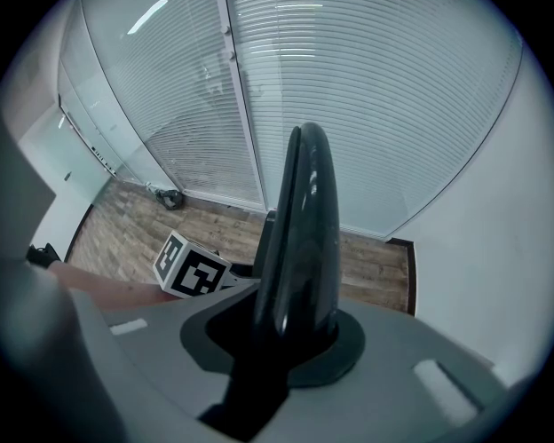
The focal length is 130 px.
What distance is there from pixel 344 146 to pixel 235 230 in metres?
1.012

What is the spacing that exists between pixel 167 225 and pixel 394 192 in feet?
6.533

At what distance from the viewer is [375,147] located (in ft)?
1.555

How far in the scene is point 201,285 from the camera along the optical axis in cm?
14.5

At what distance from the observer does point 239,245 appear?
3.541 feet

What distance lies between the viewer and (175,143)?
2.536 feet

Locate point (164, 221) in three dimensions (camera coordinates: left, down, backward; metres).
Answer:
(1.267, 0.004, -1.252)

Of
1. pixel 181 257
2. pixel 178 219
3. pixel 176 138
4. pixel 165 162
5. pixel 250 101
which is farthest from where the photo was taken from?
pixel 178 219

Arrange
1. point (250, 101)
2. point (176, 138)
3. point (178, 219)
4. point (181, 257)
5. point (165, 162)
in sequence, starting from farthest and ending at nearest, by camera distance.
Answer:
point (178, 219) → point (165, 162) → point (176, 138) → point (250, 101) → point (181, 257)

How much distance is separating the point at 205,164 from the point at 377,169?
3.706 feet

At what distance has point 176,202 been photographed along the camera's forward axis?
1284mm

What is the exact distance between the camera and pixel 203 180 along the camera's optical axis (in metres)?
1.104

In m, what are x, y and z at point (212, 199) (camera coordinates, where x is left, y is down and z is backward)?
(0.668, -0.229, -1.301)

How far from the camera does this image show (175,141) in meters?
0.757

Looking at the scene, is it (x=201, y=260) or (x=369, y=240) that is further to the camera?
(x=369, y=240)

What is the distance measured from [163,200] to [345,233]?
1.940 metres

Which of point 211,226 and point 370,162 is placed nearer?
point 370,162

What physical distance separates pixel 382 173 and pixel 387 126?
250 millimetres

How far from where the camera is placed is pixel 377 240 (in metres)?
1.020

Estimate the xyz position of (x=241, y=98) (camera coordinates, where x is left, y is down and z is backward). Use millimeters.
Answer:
(150, -521, -439)

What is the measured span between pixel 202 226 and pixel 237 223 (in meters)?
0.357

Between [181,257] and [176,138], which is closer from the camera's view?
[181,257]

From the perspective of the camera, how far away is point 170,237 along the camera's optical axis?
6.44 inches
